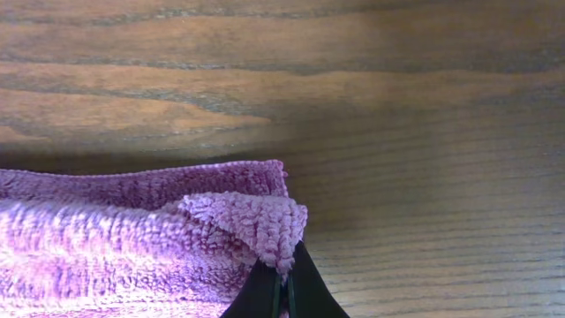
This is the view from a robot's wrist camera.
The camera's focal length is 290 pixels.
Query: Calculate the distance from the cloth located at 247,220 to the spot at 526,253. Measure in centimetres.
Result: 12.2 cm
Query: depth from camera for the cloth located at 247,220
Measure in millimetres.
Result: 99 mm
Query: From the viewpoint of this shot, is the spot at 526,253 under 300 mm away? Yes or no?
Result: yes
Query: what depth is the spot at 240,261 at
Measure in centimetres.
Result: 11.0 cm
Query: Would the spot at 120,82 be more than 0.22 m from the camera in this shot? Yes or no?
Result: no
